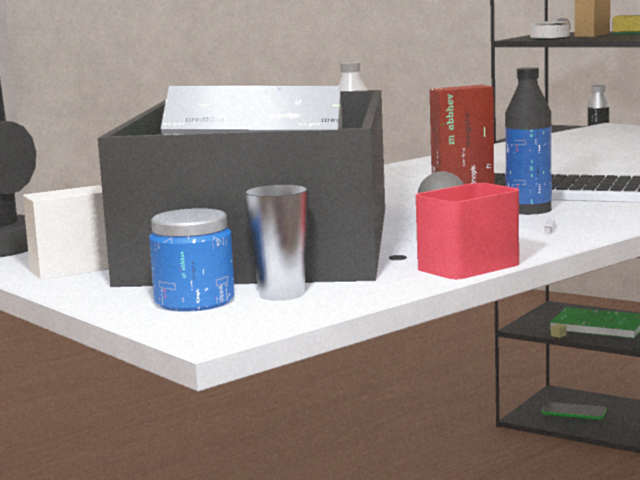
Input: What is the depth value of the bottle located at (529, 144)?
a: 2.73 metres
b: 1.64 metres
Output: b
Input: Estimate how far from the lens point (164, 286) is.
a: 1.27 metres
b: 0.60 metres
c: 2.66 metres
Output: a
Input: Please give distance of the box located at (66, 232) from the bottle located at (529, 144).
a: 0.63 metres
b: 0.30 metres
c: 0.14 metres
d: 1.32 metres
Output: a
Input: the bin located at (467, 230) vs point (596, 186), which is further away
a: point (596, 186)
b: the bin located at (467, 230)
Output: a
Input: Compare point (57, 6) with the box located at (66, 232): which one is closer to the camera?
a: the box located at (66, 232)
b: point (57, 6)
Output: a
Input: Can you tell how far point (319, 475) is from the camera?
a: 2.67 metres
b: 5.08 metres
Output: a
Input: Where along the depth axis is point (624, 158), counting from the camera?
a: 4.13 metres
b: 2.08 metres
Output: b
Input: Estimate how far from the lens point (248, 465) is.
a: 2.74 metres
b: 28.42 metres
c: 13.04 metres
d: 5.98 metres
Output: a
